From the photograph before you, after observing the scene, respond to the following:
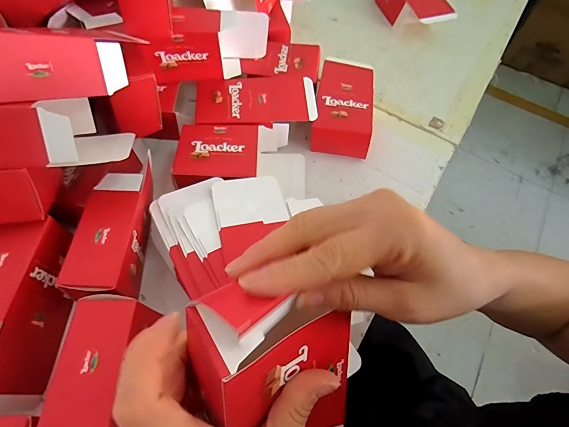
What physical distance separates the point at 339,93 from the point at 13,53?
364 millimetres

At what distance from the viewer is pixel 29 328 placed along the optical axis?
0.30 meters

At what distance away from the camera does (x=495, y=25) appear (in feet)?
2.21

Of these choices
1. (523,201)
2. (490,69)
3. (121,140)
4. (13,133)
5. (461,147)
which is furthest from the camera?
(461,147)

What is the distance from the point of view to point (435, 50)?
629 millimetres

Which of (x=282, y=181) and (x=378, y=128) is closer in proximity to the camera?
(x=282, y=181)

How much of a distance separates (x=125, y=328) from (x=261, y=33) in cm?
40.7

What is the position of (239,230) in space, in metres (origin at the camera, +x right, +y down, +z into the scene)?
(-0.049, 0.018, 0.353)

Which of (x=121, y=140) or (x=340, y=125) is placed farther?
(x=340, y=125)

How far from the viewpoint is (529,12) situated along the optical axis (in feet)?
5.16

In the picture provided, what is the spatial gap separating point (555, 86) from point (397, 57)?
5.576ft

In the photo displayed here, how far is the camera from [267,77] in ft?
1.56

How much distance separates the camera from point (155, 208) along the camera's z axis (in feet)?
1.19

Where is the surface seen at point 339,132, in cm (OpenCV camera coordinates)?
(7.5, -10.9, 44.1)

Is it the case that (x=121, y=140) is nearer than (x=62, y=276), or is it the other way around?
(x=62, y=276)

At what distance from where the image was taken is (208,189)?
375 millimetres

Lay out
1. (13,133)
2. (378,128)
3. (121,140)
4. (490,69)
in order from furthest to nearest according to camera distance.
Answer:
(490,69)
(378,128)
(121,140)
(13,133)

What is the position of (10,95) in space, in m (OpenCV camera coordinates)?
(-0.220, -0.095, 0.263)

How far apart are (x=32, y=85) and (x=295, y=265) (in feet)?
0.92

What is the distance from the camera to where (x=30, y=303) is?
0.980ft

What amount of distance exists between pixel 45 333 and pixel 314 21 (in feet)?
2.16

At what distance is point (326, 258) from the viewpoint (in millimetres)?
150

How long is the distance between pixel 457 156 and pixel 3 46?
1.57m
